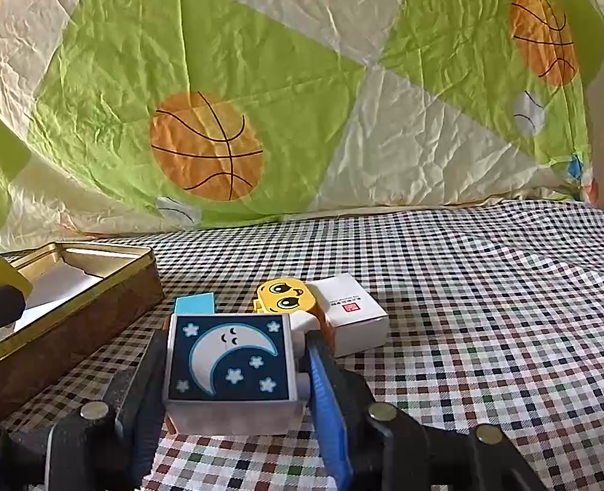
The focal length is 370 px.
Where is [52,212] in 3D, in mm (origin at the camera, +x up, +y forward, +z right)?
(58, 528, -421)

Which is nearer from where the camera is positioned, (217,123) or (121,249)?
(121,249)

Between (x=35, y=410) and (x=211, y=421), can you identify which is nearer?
(x=211, y=421)

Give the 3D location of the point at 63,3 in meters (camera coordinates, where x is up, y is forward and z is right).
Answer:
(0.376, 0.388, -0.344)

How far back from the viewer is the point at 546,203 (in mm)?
459

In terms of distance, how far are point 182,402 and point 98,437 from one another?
0.103 ft

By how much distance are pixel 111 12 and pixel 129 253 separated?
35.7cm

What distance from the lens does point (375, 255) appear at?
40.8cm

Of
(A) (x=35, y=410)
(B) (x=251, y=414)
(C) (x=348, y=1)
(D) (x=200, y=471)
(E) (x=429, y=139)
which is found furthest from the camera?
(E) (x=429, y=139)

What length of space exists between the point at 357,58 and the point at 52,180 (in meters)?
0.51

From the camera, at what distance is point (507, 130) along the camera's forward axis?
0.47 metres

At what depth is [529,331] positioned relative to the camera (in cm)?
24.2

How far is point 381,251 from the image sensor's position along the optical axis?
414 mm

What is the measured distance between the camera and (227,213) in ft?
1.74

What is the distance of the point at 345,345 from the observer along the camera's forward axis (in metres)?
0.25

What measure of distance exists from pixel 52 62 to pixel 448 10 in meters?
0.59

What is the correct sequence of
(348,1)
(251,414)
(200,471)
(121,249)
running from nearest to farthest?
(251,414)
(200,471)
(121,249)
(348,1)

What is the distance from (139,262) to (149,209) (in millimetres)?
241

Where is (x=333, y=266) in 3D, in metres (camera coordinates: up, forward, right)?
(-0.022, 0.394, 0.034)

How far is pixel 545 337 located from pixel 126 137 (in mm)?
545

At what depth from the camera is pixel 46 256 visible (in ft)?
1.31

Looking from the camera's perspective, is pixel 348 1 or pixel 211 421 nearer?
pixel 211 421

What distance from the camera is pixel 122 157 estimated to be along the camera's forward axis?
483 millimetres
